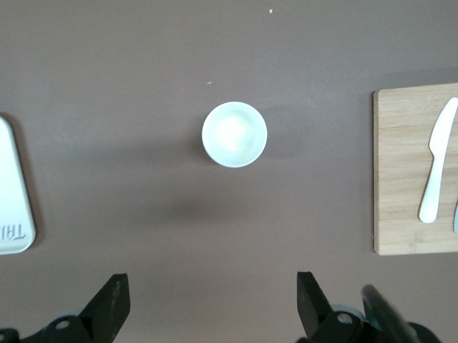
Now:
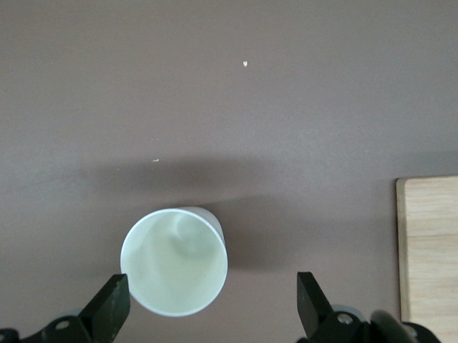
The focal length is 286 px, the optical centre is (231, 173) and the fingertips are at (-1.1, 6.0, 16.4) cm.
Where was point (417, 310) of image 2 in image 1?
[383, 176]
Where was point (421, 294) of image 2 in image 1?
[386, 165]
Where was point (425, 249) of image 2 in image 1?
[390, 136]
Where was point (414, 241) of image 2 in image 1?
[383, 131]
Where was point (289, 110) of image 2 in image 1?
[301, 45]
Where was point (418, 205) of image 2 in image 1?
[386, 107]
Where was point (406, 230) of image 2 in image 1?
[378, 124]
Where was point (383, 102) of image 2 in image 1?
[367, 37]
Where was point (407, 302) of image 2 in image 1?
[377, 170]
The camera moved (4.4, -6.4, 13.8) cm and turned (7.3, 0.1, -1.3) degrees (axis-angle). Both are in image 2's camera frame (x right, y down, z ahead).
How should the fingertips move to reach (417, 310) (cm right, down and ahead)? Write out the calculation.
Same point in image 1: (383, 176)
Lens distortion: small
With the camera's turn undone = (383, 176) rotated by (-7.3, -0.1, 1.3) degrees = (383, 216)
Shift in y = 216 − 310 = -94 px
Pixels from centre = 216 − 173 = 43 px
Depth = (focal length × move down − pixels from centre × move ahead) / shift = (286 × (-6.4) − 43 × 13.8) / (-94) = (-1830.4 − 593.4) / (-94) = -2423.8 / (-94) = 25.8 cm
Right of the camera ≈ 17.1 cm
Down from the camera ≈ 12.5 cm
Offset = (right, down, depth) − fingertips = (17.1, 12.5, 25.8) − (-1.1, 6.0, 16.4) = (18.2, 6.5, 9.4) cm
If I closed now, would that point be between the fingertips? no
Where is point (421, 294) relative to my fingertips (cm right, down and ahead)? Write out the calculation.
Same point in image 1: (386, 165)
Lens distortion: small
With the camera's turn undone = (386, 165) rotated by (-7.3, -0.1, 1.3) degrees = (386, 205)
Shift in y = 205 − 294 = -89 px
Pixels from centre = 205 − 173 = 32 px
Depth = (focal length × move down − pixels from centre × move ahead) / shift = (286 × (-6.4) − 32 × 13.8) / (-89) = (-1830.4 − 441.6) / (-89) = -2272 / (-89) = 25.5 cm
Right of the camera ≈ 17.2 cm
Down from the camera ≈ 10.9 cm
Offset = (right, down, depth) − fingertips = (17.2, 10.9, 25.5) − (-1.1, 6.0, 16.4) = (18.3, 4.9, 9.1) cm
If I closed now, would that point be between the fingertips? no
